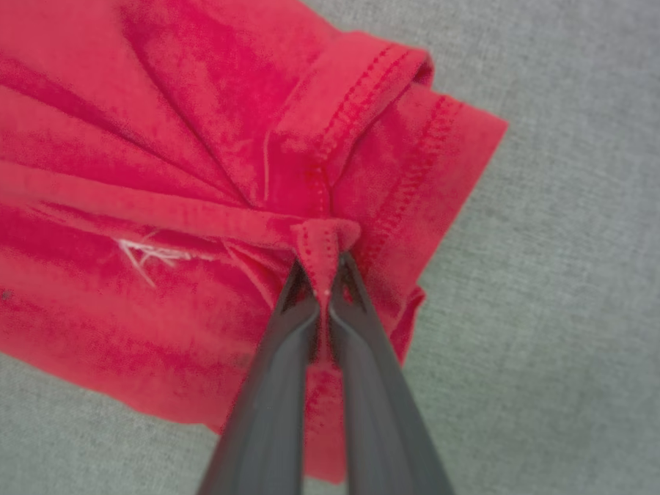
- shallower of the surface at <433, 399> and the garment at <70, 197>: the garment at <70, 197>
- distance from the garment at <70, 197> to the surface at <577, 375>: 16.6 cm
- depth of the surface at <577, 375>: 12.0 cm
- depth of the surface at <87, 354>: 10.8 cm
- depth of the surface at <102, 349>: 10.7 cm
